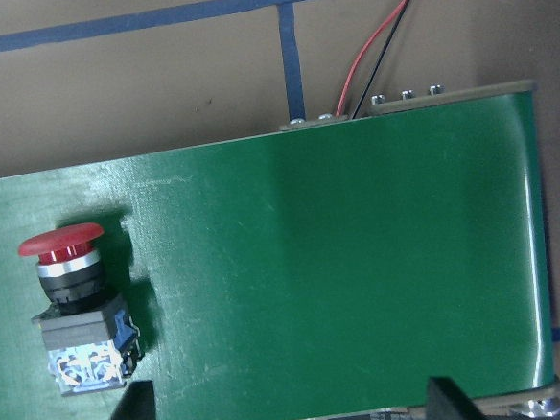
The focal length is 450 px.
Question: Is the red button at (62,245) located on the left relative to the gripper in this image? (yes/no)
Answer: yes

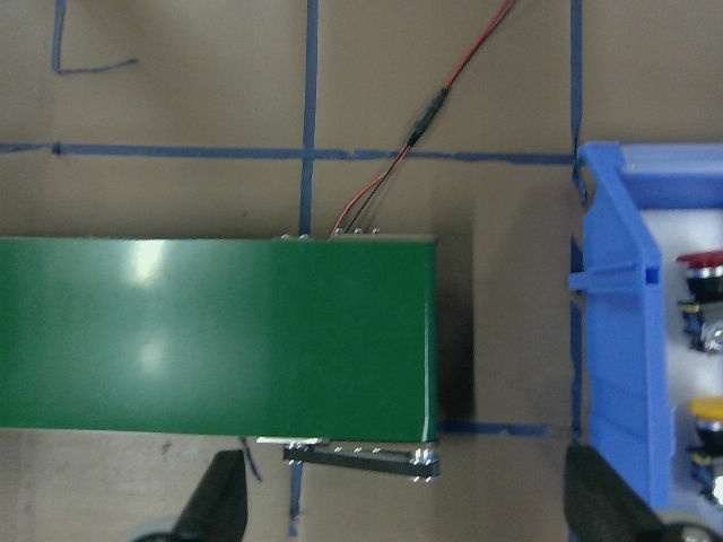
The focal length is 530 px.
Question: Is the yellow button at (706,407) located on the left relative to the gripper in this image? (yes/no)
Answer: no

